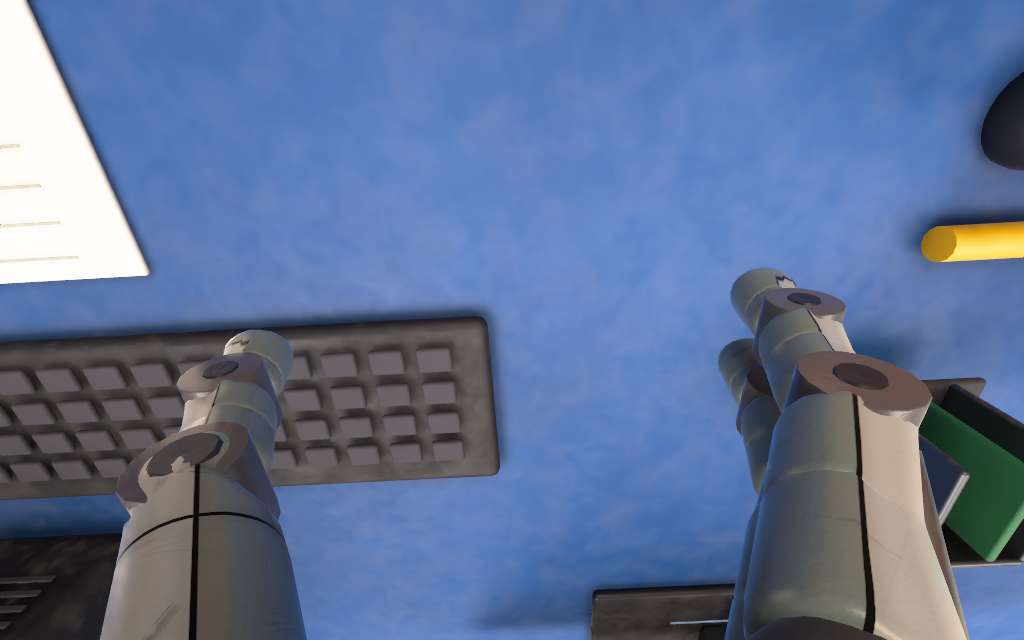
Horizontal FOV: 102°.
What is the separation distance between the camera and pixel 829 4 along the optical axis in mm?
349

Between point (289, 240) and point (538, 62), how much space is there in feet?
0.97

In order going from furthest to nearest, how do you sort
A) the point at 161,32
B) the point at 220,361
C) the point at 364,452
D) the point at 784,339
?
1. the point at 364,452
2. the point at 161,32
3. the point at 220,361
4. the point at 784,339

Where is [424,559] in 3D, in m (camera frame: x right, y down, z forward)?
(-0.136, 0.372, 0.650)

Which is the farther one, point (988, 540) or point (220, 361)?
point (988, 540)

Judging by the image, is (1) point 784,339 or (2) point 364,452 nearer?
(1) point 784,339

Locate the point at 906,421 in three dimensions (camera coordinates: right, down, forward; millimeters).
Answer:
(58, 15, 61)

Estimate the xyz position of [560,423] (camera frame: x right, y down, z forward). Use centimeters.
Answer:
(6.2, 13.3, 53.7)

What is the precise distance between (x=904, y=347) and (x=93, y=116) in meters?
0.88

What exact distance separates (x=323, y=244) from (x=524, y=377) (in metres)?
0.27

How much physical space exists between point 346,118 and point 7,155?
1.032 feet

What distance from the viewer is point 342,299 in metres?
0.46

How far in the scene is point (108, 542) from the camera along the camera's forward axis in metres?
0.58

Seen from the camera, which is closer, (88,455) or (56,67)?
(56,67)

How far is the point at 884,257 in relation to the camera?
17.53 inches

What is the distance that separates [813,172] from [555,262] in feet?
0.86

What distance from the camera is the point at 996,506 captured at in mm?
360

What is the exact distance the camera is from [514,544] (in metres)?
0.64

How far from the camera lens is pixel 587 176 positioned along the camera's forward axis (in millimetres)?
406

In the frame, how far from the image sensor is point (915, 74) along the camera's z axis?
1.220 ft

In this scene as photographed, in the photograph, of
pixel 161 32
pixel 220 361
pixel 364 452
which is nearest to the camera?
pixel 220 361

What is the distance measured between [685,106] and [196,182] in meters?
0.47

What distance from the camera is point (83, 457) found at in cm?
52.0
